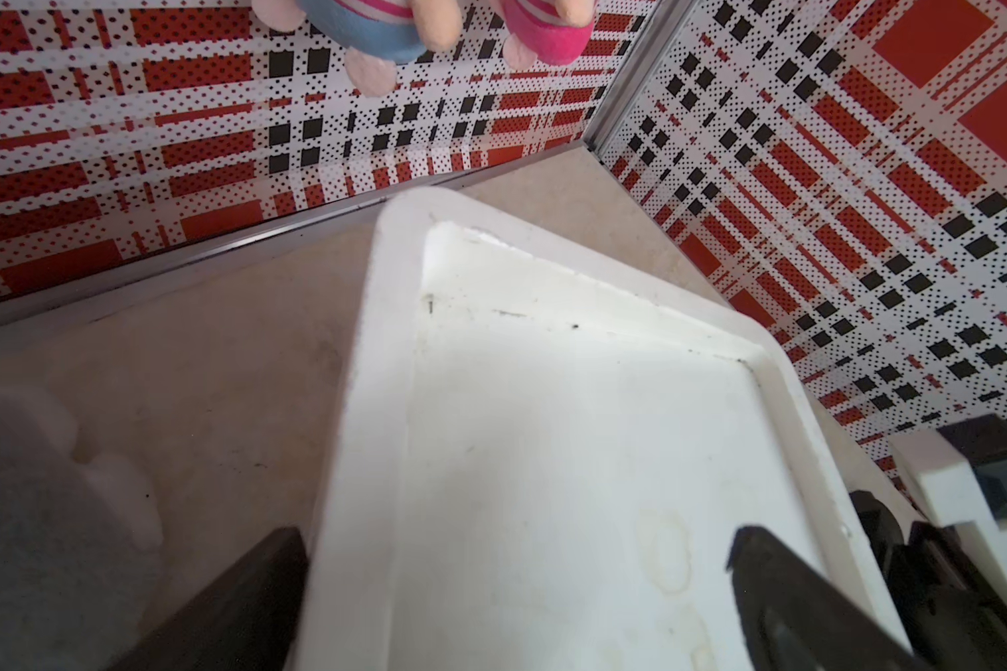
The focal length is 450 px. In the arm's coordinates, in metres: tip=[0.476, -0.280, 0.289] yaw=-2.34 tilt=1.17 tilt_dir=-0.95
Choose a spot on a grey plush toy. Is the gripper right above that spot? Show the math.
Grey plush toy: at (17, 539)
Spot straight below the gripper: (488, 566)
Gap right in the picture ~ -0.154 m
Gap up in the picture ~ 0.022 m
Picture right, in the arm's axes = (cos(yaw), sin(yaw)) = (cos(-2.34), sin(-2.34)) = (-0.696, -0.718)
Picture up, in the arm's axes = (-sin(yaw), cos(yaw)) = (0.718, -0.696)
Move = gap right * picture right + gap up * picture up = -0.154 * (-0.696, -0.718) + 0.022 * (0.718, -0.696) = (0.123, 0.095) m
New position = tip + move = (0.476, -0.280) + (0.123, 0.095) = (0.599, -0.185) m
Distance to move = sqrt(0.123**2 + 0.095**2) = 0.155 m
Lined up (within 0.02 m)? 0.155 >= 0.02, so no
